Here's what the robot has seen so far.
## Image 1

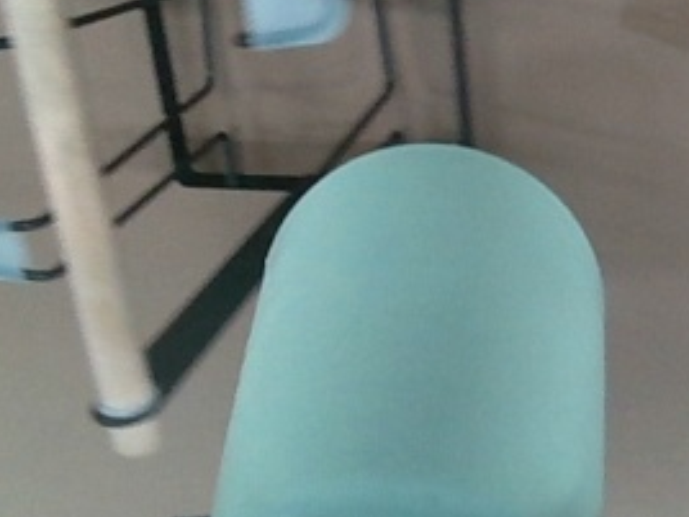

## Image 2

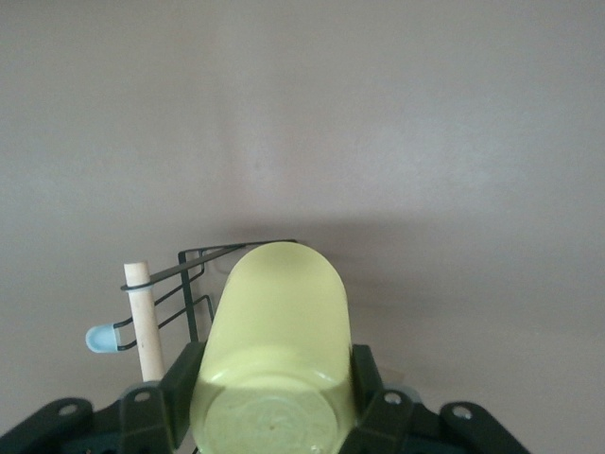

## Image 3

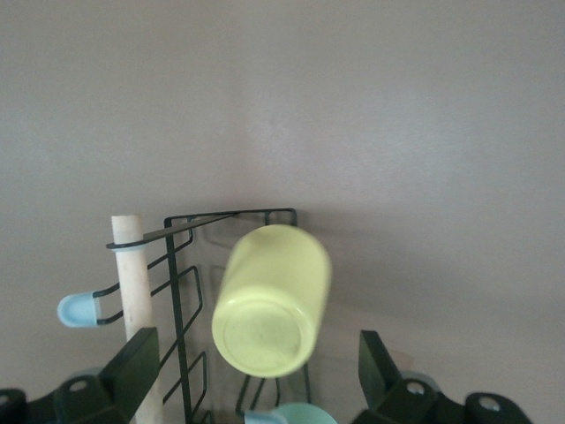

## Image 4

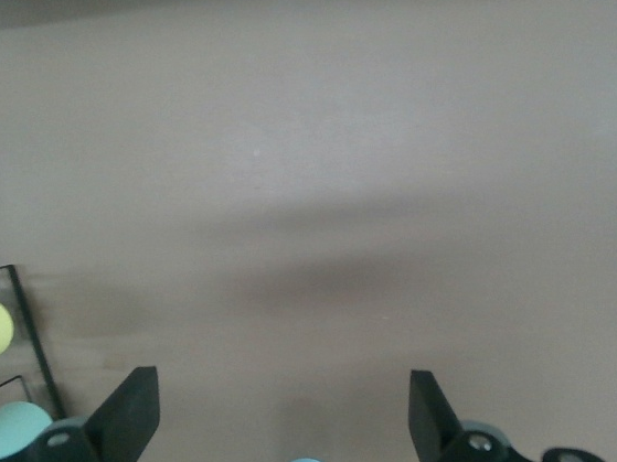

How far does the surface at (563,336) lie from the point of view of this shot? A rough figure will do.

~54cm

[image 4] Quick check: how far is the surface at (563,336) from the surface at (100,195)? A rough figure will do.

~61cm

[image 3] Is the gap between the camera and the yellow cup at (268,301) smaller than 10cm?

No

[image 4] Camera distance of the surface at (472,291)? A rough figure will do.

~54cm

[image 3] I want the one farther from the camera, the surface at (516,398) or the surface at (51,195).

The surface at (51,195)

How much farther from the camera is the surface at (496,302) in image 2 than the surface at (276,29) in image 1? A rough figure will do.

9cm

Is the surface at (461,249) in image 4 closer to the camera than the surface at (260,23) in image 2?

No

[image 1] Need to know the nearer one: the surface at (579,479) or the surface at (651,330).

The surface at (579,479)

